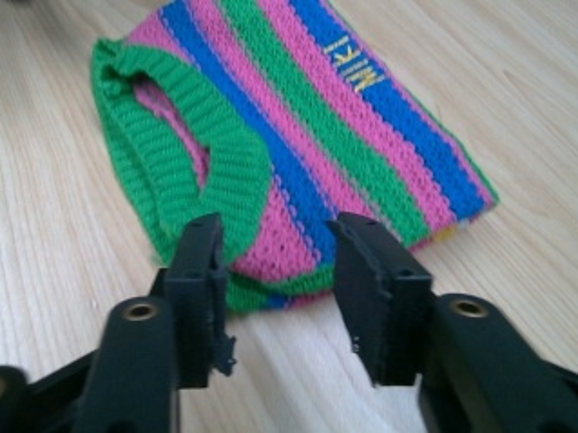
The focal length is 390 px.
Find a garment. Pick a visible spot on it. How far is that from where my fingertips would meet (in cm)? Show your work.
Where the fingertips would meet: at (276, 247), depth ≈ 11.2 cm
Garment: at (269, 131), depth ≈ 16.0 cm
Ahead = object depth − fingertip depth = 16.0 − 11.2 = 4.8 cm
Right of the fingertips ≈ 0.1 cm
Down from the fingertips ≈ -4.4 cm
Straight-line distance = √(ahead² + right² + down²) = √(4.8² + 0.1² + (-4.4)²) = 6.5 cm
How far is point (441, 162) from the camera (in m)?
0.15
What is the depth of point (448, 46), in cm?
24.0
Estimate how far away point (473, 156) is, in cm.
19.7
